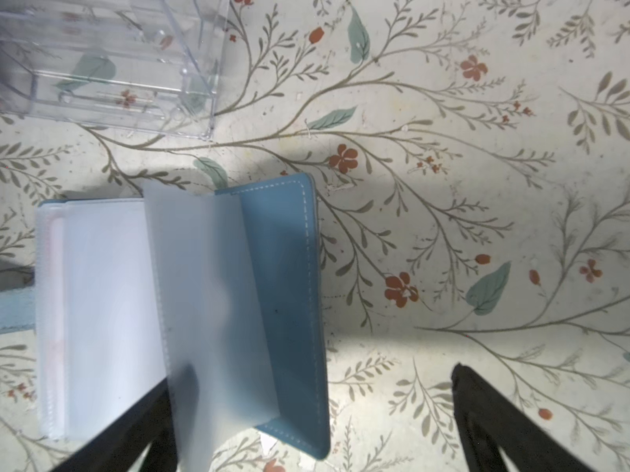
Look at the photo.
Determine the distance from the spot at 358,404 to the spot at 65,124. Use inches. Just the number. 8.6
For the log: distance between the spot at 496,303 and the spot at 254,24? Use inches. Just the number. 8.0
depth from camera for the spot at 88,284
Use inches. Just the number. 4.5
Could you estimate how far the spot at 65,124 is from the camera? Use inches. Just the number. 6.0
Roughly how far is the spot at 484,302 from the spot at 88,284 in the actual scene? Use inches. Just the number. 7.6
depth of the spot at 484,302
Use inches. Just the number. 5.8
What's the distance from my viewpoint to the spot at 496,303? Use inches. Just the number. 5.8
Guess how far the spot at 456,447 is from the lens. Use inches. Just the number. 5.7
